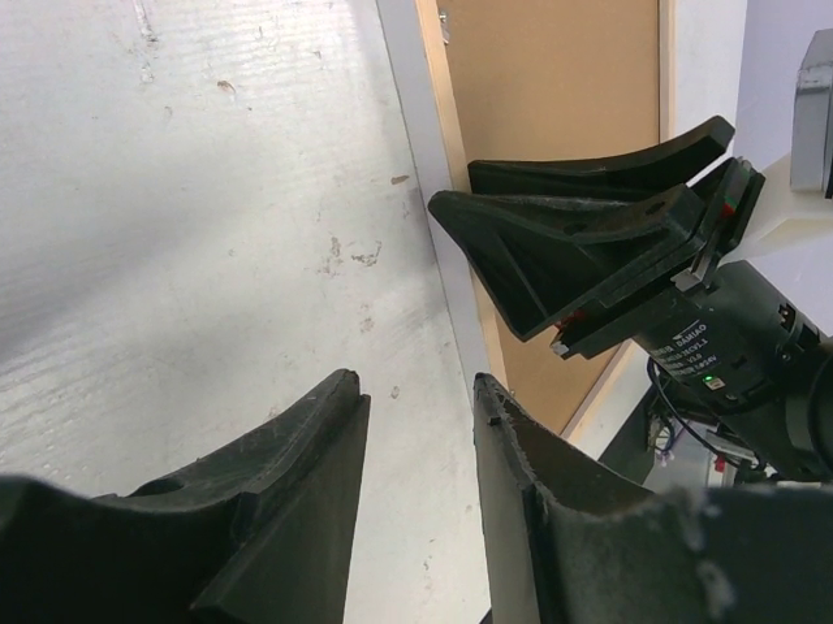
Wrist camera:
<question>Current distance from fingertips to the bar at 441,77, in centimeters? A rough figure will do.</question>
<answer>The gap is 16 cm.</answer>
